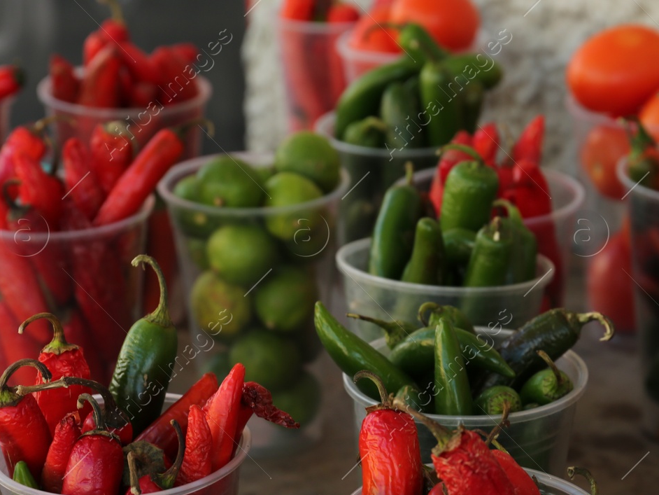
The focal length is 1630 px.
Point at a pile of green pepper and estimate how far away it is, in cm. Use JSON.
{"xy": [462, 360], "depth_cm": 62.8}
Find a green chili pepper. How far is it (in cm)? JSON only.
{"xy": [146, 360], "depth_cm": 61.9}
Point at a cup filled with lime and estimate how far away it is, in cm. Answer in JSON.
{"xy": [259, 267], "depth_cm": 76.9}
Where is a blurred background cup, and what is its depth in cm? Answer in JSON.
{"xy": [57, 288], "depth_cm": 75.1}
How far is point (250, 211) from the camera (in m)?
0.768
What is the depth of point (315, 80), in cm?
103.8
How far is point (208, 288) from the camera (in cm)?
77.8
